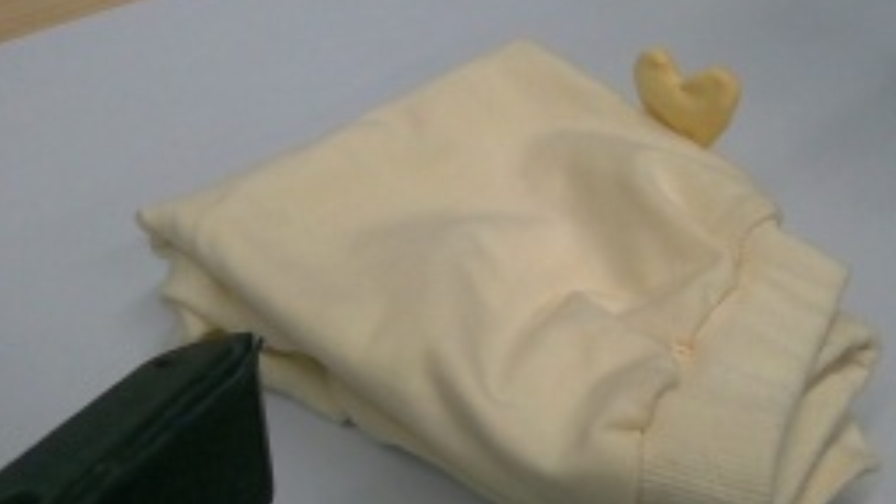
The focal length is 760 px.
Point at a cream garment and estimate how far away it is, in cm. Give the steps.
Location: (530, 292)
Endpoints: (295, 150), (843, 483)
Size in the image = sqrt((843 - 295)^2 + (483 - 150)^2) = 641 px
Physical size ≈ 19.3 cm
Depth = focal length * physical size / size in the image = 760 * 19.3 / 641 = 22.9 cm
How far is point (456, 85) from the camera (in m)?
0.282
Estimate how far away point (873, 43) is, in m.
0.383
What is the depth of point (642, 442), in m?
0.162
